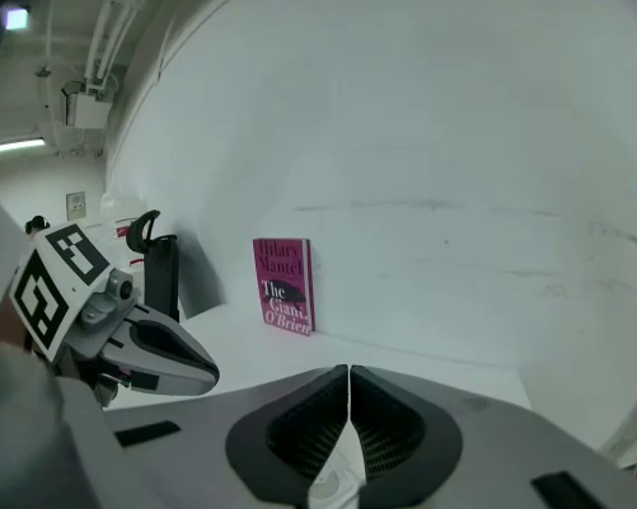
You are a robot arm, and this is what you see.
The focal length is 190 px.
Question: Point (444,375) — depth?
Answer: Approx. 27.6 centimetres

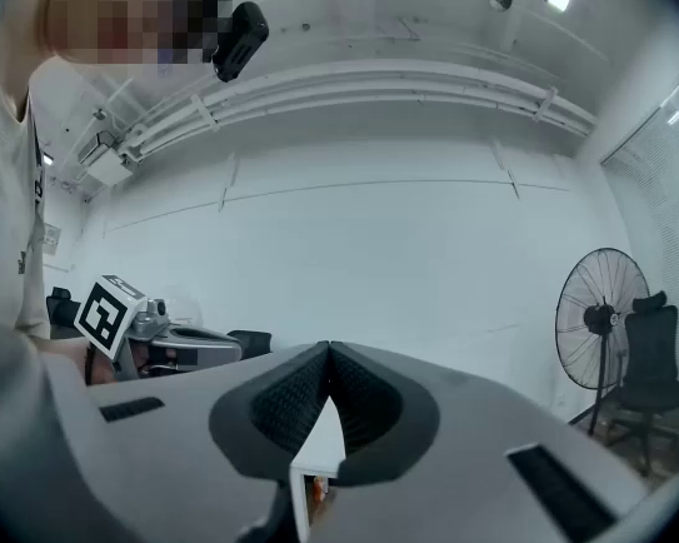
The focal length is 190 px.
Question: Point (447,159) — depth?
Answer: Approx. 126.8 centimetres

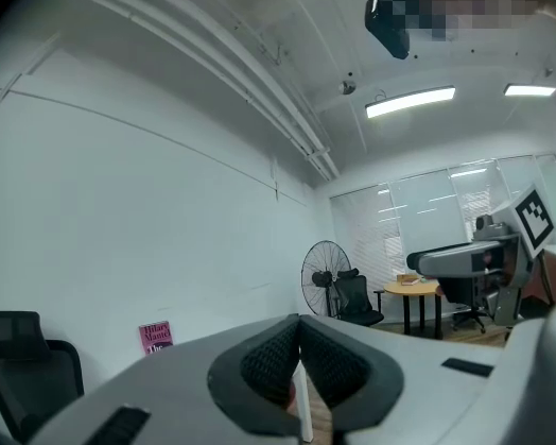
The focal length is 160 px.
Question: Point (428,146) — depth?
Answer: Approx. 185.9 centimetres

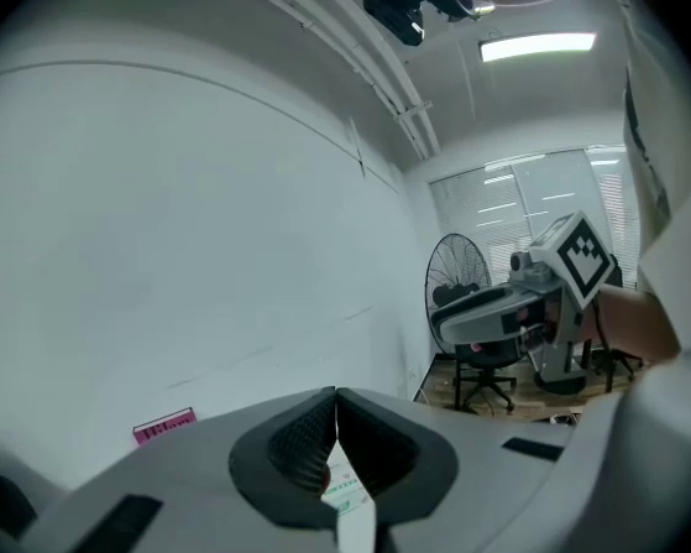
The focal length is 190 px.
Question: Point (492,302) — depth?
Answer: Approx. 19.3 centimetres

